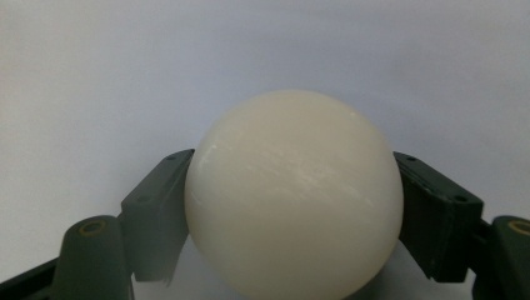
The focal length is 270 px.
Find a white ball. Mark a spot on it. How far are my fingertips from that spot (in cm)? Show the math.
Where the fingertips would meet: pixel (286, 165), depth: about 11.2 cm
White ball: pixel (295, 193), depth: about 6.4 cm
Forward = object depth - fingertip depth = 6.4 - 11.2 = -4.8 cm
Right of the fingertips: about -0.1 cm
Down from the fingertips: about 0.4 cm
Distance = sqrt(forward^2 + right^2 + down^2) = sqrt((-4.8)^2 + (-0.1)^2 + 0.4^2) = 4.8 cm
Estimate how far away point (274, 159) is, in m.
0.067
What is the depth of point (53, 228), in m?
0.116
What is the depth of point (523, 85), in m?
0.117
